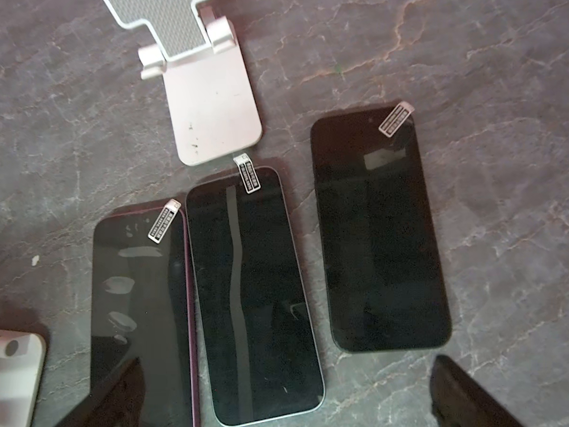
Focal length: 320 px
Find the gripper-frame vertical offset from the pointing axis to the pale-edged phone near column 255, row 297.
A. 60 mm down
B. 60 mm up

A.

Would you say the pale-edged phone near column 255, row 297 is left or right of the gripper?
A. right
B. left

B.

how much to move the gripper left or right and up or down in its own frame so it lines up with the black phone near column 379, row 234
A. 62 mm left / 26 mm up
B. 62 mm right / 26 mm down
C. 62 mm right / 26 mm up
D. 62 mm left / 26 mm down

B.

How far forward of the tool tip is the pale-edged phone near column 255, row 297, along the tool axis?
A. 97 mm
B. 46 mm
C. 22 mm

A.

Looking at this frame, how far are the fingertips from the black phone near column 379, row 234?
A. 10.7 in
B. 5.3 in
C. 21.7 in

B.

